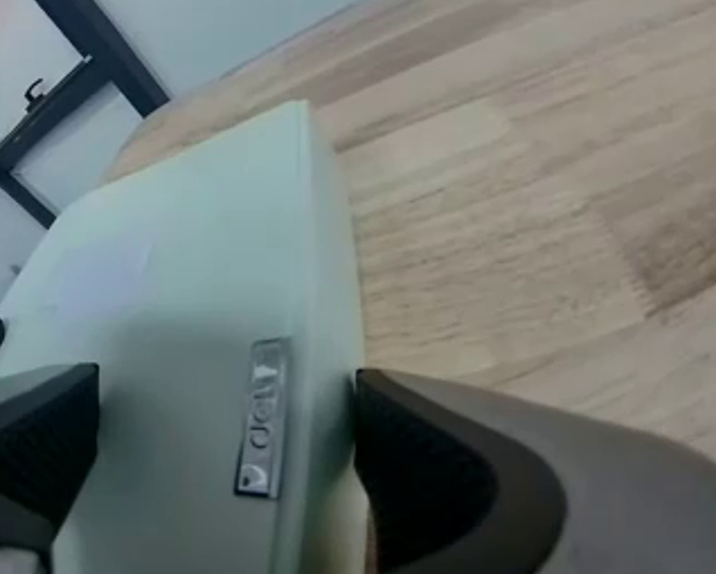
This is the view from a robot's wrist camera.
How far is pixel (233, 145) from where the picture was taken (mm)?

126 mm

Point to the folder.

(185, 289)

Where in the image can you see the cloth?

No cloth in view, so I can't say.

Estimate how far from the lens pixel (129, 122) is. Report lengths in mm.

806 mm

